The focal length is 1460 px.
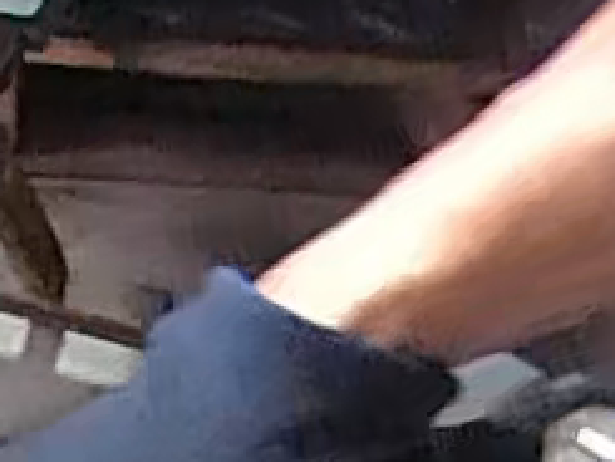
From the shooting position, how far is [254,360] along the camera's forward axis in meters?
0.32

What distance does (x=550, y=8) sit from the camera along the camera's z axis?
1191mm

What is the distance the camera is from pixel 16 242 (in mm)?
858

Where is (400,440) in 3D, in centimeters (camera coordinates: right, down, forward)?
(1.9, 4.5, 33.1)

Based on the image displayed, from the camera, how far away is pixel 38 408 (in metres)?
0.85

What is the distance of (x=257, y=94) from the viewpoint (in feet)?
3.63

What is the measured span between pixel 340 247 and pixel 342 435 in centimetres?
5.8

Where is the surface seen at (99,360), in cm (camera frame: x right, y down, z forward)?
(-12.6, 7.9, 88.6)

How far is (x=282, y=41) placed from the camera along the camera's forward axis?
1090 mm

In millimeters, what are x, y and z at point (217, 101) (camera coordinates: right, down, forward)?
(-67, -97, 1101)

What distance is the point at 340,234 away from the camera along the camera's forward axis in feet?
1.20

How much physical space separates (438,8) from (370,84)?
8.3cm

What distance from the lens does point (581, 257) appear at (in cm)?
35.7

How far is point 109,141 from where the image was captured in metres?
1.08
